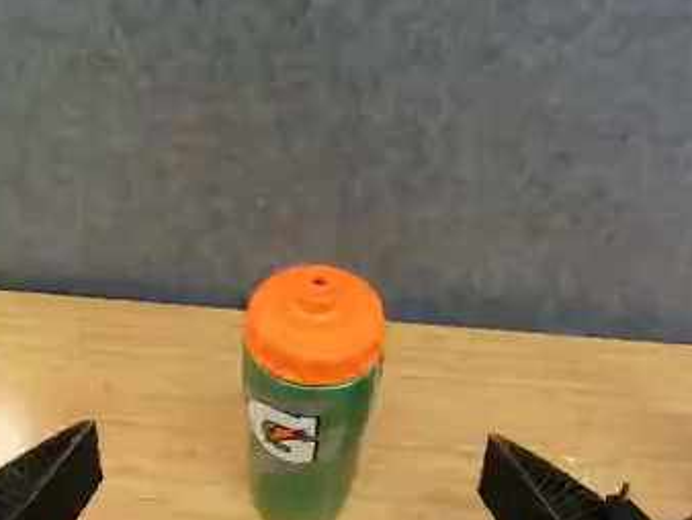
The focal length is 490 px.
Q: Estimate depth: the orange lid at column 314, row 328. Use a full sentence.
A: The camera's distance to the orange lid at column 314, row 328 comes out to 9 inches.
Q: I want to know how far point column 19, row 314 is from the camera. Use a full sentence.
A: The camera's distance to point column 19, row 314 comes out to 19 inches.
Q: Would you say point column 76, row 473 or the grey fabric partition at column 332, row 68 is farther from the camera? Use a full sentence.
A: Of point column 76, row 473 and the grey fabric partition at column 332, row 68, the camera is farther from the grey fabric partition at column 332, row 68.
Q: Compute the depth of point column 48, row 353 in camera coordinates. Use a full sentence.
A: The photo places point column 48, row 353 at a depth of 17 inches.
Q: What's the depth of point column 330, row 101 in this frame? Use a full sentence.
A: The distance from the camera to point column 330, row 101 is 16 inches.
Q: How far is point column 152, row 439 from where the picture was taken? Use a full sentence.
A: Relative to the camera, point column 152, row 439 sits at a depth of 15 inches.
